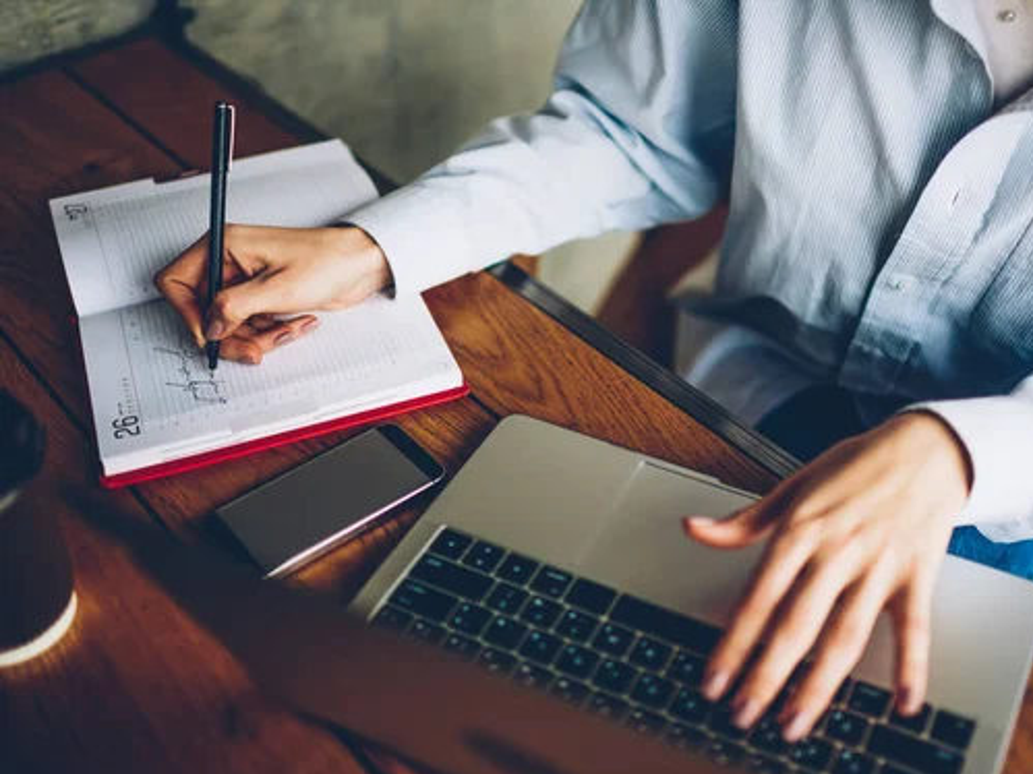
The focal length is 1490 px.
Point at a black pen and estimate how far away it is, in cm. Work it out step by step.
Pixel: (218, 210)
Opposite edges: (210, 367), (224, 102)
Apparent size = √((224 − 210)² + (367 − 102)²) = 265 px
Actual size ≈ 13.9 cm
Distance from the camera = focal length × actual size / apparent size = 1490 × 13.9 / 265 = 78.2 cm
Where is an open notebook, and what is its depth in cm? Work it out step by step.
Pixel: (170, 365)
Opposite edges: (75, 299), (460, 369)
Apparent size = √((460 − 75)² + (369 − 299)²) = 391 px
Actual size ≈ 22.3 cm
Distance from the camera = focal length × actual size / apparent size = 1490 × 22.3 / 391 = 85.0 cm
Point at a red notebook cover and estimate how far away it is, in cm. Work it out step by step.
Pixel: (278, 441)
Opposite edges: (104, 487), (468, 388)
Apparent size = √((468 − 104)² + (487 − 388)²) = 377 px
Actual size ≈ 20.1 cm
Distance from the camera = focal length × actual size / apparent size = 1490 × 20.1 / 377 = 79.4 cm
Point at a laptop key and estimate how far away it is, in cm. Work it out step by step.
Pixel: (665, 626)
Opposite edges: (613, 607), (715, 642)
Apparent size = √((715 − 613)² + (642 − 607)²) = 108 px
Actual size ≈ 5.2 cm
Distance from the camera = focal length × actual size / apparent size = 1490 × 5.2 / 108 = 71.7 cm
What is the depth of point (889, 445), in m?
0.750
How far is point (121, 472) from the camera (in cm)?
79.0
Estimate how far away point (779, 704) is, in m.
0.693
